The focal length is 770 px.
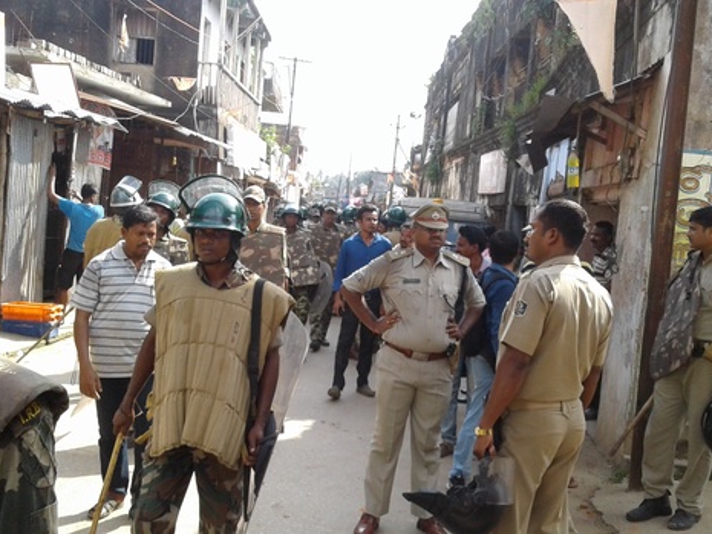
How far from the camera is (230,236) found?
333 cm

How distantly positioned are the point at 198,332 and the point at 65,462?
2.78 m

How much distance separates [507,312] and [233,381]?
52.3 inches

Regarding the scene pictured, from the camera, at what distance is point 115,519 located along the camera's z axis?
455cm

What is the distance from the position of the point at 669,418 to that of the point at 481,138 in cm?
1462

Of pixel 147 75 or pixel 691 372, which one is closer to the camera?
pixel 691 372

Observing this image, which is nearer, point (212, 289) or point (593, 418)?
point (212, 289)

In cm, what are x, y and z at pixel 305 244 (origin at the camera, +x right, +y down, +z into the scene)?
(-61, -28, 931)

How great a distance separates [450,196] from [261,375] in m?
22.1

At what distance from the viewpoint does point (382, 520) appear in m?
4.93

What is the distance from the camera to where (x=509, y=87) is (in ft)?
57.1

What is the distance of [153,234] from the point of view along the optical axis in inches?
178

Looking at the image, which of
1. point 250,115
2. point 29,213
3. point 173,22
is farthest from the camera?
point 250,115

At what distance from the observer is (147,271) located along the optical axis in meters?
4.54

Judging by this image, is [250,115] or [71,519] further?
[250,115]

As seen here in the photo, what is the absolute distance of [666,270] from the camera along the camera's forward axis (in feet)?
18.3

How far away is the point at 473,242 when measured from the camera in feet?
20.1

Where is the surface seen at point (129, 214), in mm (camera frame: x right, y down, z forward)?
(-1313, -302, 4472)

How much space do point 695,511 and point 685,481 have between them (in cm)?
21

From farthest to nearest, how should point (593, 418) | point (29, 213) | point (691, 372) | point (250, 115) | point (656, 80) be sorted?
point (250, 115), point (29, 213), point (593, 418), point (656, 80), point (691, 372)

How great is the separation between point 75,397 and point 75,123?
17.5 ft

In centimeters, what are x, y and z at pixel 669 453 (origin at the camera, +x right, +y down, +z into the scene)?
(207, 123, 509)

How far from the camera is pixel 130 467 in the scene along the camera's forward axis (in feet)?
17.8
